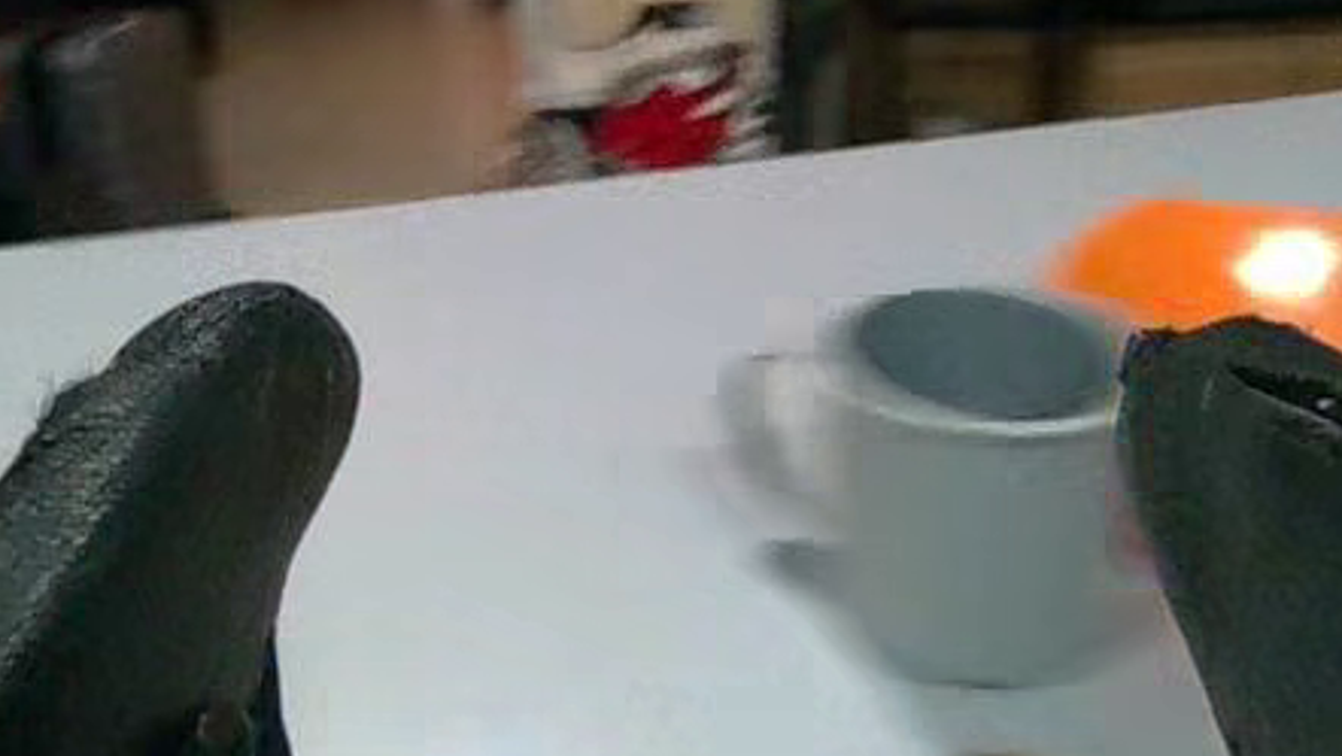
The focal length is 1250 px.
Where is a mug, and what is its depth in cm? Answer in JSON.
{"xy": [970, 478], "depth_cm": 29.1}
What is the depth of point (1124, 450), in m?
0.10
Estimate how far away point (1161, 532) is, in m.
0.10
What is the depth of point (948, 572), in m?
0.30
